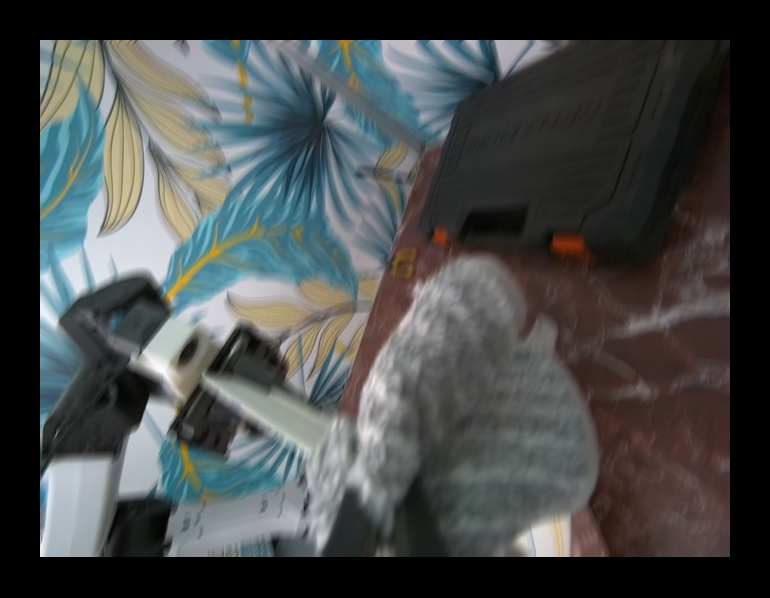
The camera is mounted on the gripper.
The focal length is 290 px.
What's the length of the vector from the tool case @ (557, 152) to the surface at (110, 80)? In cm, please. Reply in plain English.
Roughly 73.9 cm.
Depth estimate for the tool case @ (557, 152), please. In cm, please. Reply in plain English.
I'd estimate 37.1 cm.
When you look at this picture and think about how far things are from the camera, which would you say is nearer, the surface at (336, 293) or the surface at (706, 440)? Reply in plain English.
The surface at (706, 440) is closest.
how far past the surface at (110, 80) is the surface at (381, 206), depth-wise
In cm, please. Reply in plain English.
The surface at (381, 206) is 32.4 cm farther back.
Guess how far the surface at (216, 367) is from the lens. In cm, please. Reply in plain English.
Roughly 25.5 cm.
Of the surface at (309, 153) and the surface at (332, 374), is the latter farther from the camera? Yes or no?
Yes
